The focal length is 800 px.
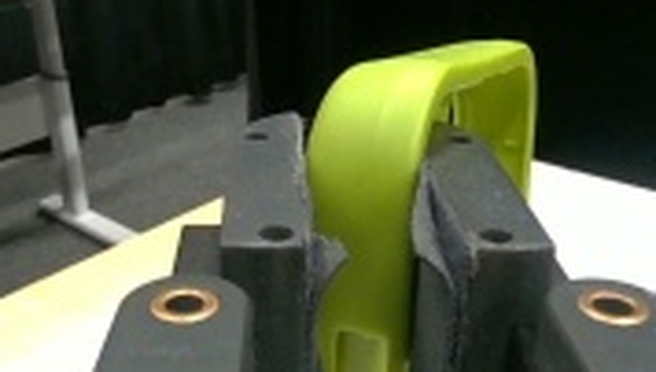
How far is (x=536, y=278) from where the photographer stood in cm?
8.4

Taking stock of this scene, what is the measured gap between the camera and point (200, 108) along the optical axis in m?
2.763

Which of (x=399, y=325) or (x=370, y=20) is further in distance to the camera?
(x=370, y=20)

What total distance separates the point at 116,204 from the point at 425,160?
2.046m

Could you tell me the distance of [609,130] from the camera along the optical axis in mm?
1362

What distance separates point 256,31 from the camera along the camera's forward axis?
159.8cm

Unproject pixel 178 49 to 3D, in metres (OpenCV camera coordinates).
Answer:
(-0.491, -0.444, 2.625)

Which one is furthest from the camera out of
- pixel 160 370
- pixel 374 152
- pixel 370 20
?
pixel 370 20

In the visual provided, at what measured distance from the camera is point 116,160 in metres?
2.345

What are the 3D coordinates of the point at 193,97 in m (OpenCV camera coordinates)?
(-0.464, -0.301, 2.745)

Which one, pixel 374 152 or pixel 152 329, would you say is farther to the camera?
pixel 374 152

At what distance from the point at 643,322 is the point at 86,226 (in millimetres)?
1947

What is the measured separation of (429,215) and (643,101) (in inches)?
51.62

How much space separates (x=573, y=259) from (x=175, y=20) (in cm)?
221.6

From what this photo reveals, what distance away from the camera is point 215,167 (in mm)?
2295

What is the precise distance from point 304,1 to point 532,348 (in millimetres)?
1602

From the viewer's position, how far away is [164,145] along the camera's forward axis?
2439 mm

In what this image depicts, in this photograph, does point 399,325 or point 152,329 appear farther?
point 399,325

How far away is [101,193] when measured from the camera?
2.135 metres

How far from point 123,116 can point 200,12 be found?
42.9cm

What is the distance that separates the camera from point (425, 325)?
95 millimetres

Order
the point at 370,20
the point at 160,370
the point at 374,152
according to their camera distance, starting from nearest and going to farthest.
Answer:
the point at 160,370, the point at 374,152, the point at 370,20

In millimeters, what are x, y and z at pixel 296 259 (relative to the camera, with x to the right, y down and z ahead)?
(-3, 8, 84)
